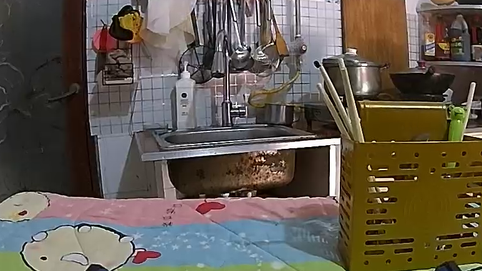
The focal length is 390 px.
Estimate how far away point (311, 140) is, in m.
1.228
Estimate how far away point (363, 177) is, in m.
0.343
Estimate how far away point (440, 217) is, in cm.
34.8
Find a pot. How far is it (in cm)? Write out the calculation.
Position in the image: (365, 73)
Opposite edges: (323, 67), (381, 80)
Size in the image = √((381 − 323)² + (80 − 67)²) = 59 px
Actual size ≈ 24.3 cm
Depth = focal length × actual size / size in the image = 390 × 24.3 / 59 = 160.6 cm
